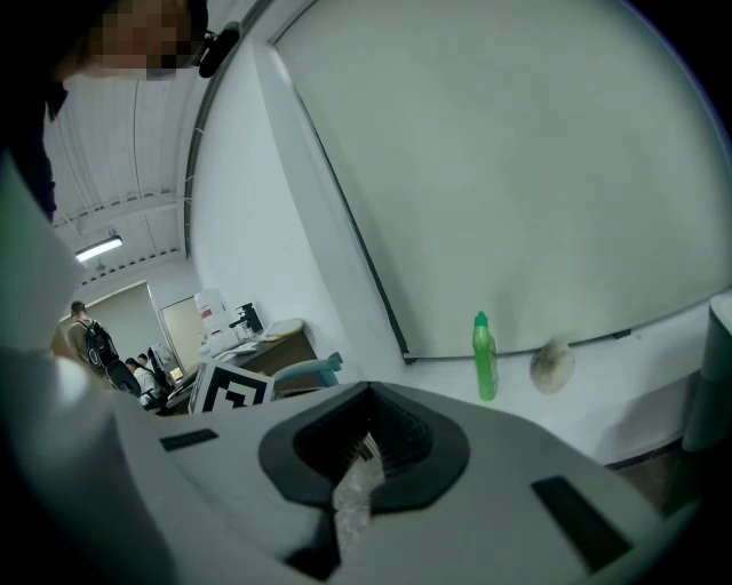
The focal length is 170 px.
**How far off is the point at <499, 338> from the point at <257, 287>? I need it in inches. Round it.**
39in

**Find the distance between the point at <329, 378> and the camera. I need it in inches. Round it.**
10in

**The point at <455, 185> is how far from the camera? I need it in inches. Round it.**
15in

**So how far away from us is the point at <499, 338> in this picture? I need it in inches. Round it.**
18in

